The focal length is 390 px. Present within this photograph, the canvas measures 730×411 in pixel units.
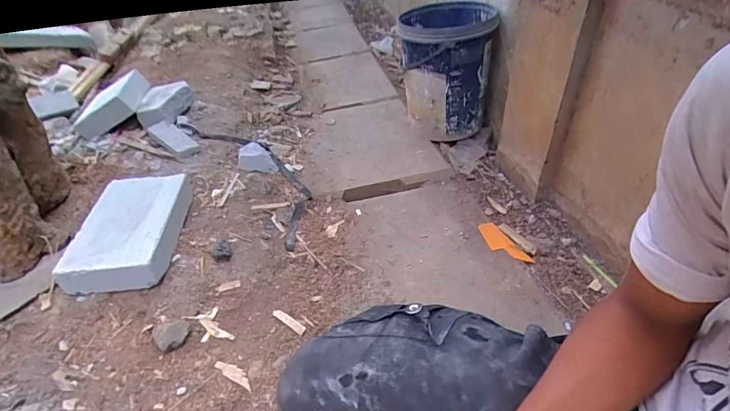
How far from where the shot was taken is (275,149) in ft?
4.160

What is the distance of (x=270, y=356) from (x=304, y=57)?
1429mm

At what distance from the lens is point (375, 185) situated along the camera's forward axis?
1150 millimetres

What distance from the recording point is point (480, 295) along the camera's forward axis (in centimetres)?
85.0

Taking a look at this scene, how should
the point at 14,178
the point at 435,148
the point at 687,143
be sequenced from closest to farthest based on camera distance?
the point at 687,143 → the point at 14,178 → the point at 435,148

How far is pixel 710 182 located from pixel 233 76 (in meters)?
1.564

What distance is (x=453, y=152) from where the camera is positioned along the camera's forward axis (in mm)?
1227

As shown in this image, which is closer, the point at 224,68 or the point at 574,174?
the point at 574,174

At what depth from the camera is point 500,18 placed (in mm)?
1076

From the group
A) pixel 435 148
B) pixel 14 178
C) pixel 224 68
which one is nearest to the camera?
pixel 14 178

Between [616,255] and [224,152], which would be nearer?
[616,255]

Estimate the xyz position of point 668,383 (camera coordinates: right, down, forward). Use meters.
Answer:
(0.288, 0.169, 0.371)

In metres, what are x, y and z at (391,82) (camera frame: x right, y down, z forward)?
(0.105, -0.494, 1.571)

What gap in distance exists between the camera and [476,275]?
0.890 metres

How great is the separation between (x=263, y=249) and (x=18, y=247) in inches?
19.47

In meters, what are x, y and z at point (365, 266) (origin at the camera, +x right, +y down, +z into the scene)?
(0.001, 0.146, 0.931)

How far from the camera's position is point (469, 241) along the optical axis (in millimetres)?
975

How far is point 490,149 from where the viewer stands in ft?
4.096

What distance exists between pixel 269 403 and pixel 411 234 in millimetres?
511

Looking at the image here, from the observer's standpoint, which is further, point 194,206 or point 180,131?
point 180,131

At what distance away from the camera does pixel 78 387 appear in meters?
0.664

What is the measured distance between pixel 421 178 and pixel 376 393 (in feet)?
2.641

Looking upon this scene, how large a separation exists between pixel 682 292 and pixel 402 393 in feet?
0.906
